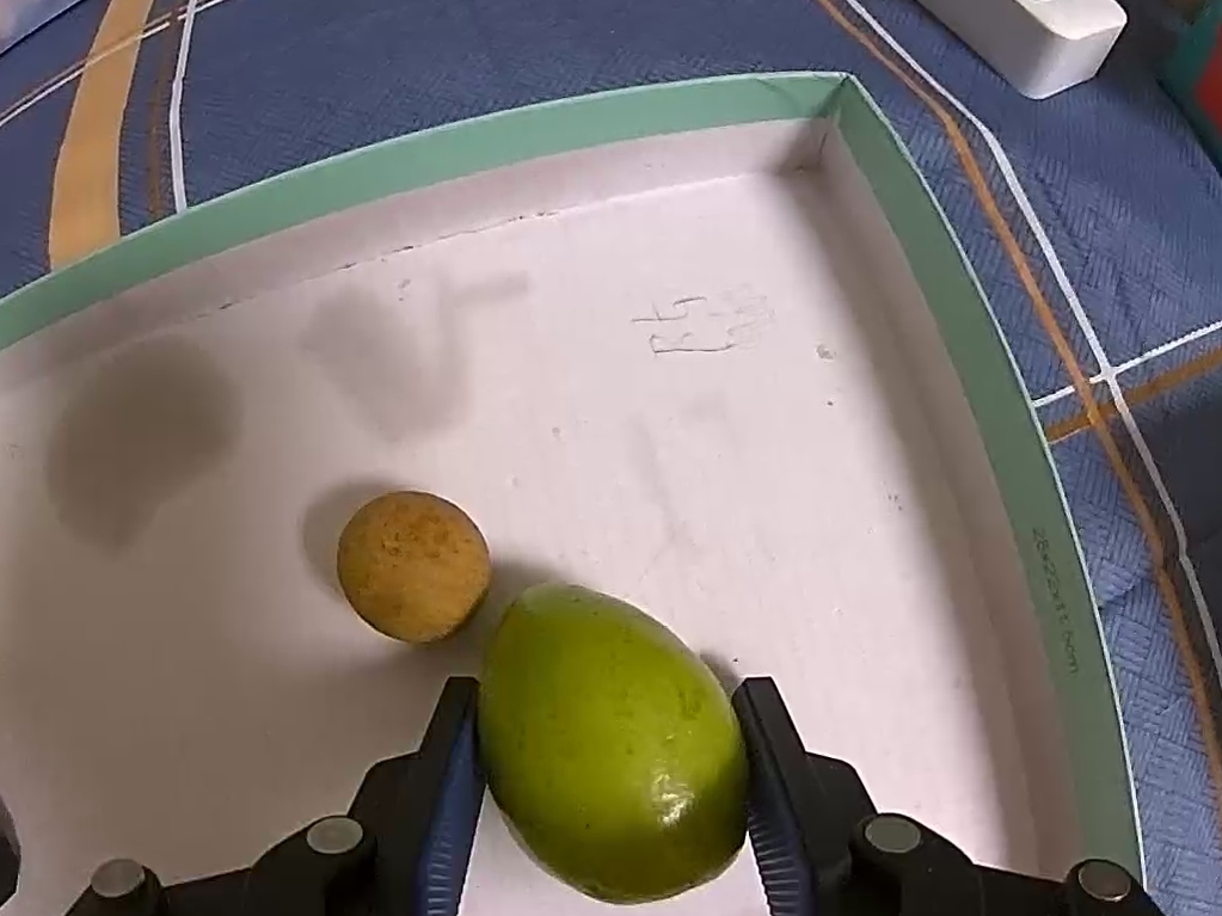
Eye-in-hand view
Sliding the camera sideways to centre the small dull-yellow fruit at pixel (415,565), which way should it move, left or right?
left

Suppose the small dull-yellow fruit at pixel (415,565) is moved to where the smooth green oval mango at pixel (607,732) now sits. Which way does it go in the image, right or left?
right

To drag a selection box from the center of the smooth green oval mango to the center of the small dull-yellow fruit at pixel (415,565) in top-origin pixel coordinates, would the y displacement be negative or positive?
negative

